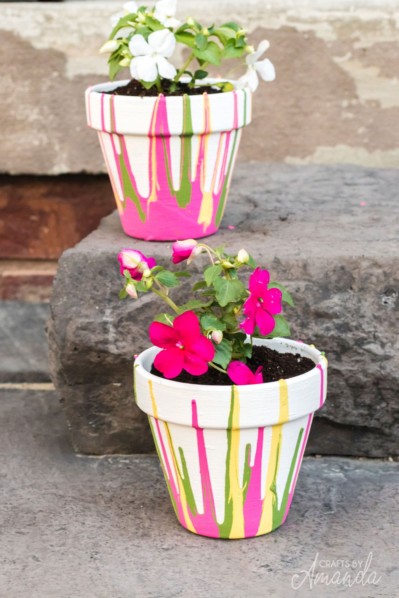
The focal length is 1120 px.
### Planning a pinch grasp on the drip painted flower pot at x=231, y=442: how wide is it?
It measures about 13.5 cm.

### Please tell me the depth of the drip painted flower pot at x=231, y=442 as seen from the camera.
It's 74.5 cm away.

### How much does the green paint drip at x=185, y=156 measure along its longest side?
close to 8.7 cm

### What is the longest measurement of the pot rim at x=216, y=388?
Approximately 13.2 cm.

